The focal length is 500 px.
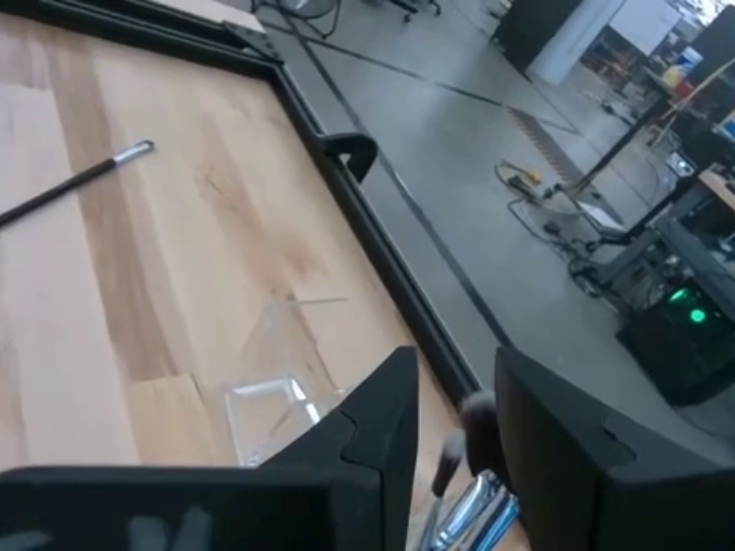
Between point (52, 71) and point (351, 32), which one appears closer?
point (52, 71)

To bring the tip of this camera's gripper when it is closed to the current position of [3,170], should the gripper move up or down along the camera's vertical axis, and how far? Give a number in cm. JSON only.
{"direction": "up", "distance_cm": 8.7}

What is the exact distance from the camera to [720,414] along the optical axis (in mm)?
2491

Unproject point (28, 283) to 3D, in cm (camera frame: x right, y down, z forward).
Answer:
(-19.0, 0.5, 29.5)

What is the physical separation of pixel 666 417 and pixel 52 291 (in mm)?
2551

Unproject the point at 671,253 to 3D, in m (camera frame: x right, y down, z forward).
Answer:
(1.691, -0.124, 2.626)

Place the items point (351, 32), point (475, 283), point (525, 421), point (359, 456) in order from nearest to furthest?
point (359, 456)
point (525, 421)
point (475, 283)
point (351, 32)

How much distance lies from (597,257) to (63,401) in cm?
315.3

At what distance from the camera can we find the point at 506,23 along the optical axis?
512.2cm

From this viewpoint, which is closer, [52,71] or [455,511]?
[455,511]

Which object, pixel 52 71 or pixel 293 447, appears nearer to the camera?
pixel 293 447

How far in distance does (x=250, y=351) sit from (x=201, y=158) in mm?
199

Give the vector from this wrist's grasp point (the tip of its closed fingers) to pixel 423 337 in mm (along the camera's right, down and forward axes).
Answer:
(28, 33, 308)

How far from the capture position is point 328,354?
366 millimetres

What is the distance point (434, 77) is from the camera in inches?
149.59

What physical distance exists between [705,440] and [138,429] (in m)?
2.702

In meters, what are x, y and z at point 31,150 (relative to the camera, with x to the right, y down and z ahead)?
(-0.230, -0.086, 0.360)

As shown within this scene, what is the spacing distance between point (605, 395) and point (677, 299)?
68.3 centimetres

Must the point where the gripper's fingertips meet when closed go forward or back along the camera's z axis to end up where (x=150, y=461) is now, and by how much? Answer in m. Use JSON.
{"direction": "forward", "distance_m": 0.154}

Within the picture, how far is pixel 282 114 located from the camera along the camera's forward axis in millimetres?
569

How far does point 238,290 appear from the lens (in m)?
0.367

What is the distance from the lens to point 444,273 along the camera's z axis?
6.921 ft

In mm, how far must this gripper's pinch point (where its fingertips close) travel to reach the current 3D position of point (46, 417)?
234

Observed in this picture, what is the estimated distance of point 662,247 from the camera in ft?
8.803

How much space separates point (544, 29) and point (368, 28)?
2.146 metres

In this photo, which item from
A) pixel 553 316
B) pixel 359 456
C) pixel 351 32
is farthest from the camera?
pixel 351 32

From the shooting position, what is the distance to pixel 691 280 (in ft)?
7.595
